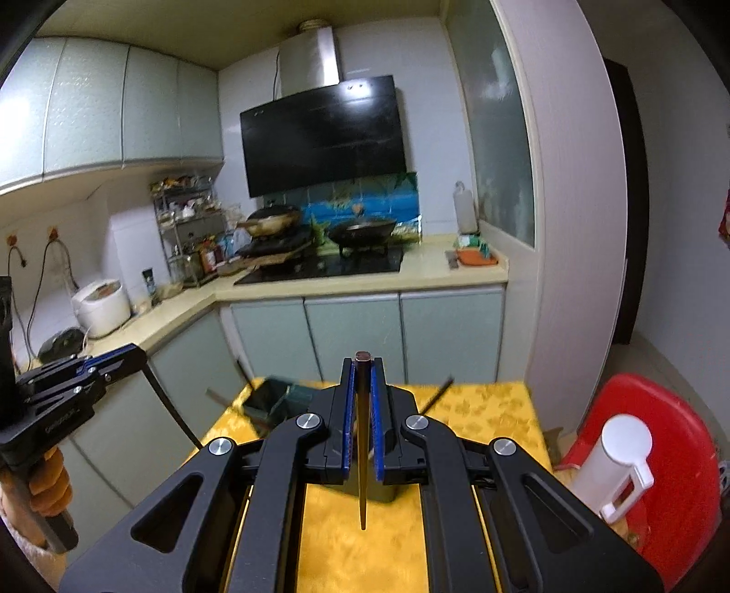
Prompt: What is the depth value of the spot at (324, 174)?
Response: ~128 cm

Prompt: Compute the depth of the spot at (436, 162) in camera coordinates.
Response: ~128 cm

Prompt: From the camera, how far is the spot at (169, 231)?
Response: ~122 cm

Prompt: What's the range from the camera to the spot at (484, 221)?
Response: ~120 cm

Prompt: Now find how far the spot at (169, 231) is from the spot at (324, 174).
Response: ~89 cm

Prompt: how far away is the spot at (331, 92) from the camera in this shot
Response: ~110 cm

